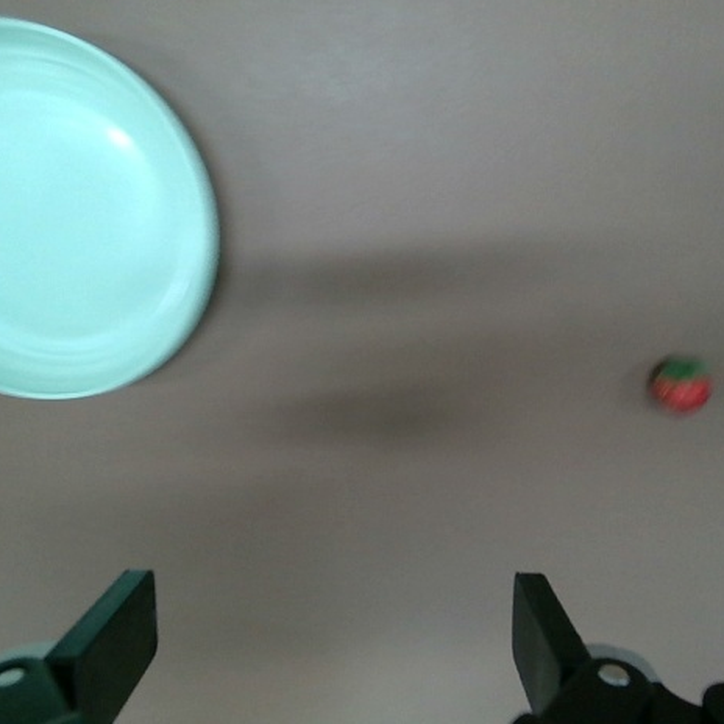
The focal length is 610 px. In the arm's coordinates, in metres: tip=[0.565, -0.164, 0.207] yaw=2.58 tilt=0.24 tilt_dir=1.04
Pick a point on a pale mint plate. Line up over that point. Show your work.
Pale mint plate: at (46, 216)
Going straight down, the gripper lands at: (353, 344)
Gap right in the image ~ -0.172 m
Gap up in the image ~ 0.081 m
Image right, in the arm's axes = (cos(yaw), sin(yaw)) = (cos(2.58), sin(2.58)) = (-0.846, 0.533)
Image up, in the arm's axes = (-sin(yaw), cos(yaw)) = (-0.533, -0.846)
Move = gap right * image right + gap up * image up = -0.172 * (-0.846, 0.533) + 0.081 * (-0.533, -0.846) = (0.102, -0.160) m
Target = tip + move = (0.565, -0.164) + (0.102, -0.160) = (0.667, -0.324) m
Distance to move = sqrt(0.102**2 + (-0.160)**2) = 0.190 m
Lined up before the move (within 0.02 m)? 0.190 >= 0.02, so no
